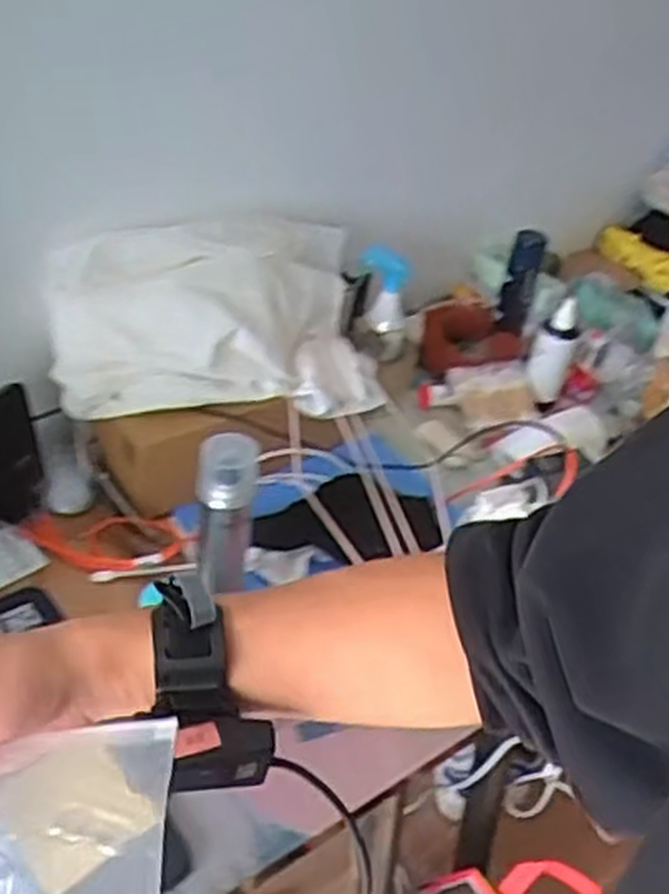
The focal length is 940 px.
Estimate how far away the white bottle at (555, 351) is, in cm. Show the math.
Edges: (572, 295), (536, 403)
Physical size ≈ 16.0 cm
Apparent size = √((572 - 536)² + (403 - 295)²) = 114 px
Distance = focal length · physical size / apparent size = 940 · 16.0 / 114 = 131.9 cm
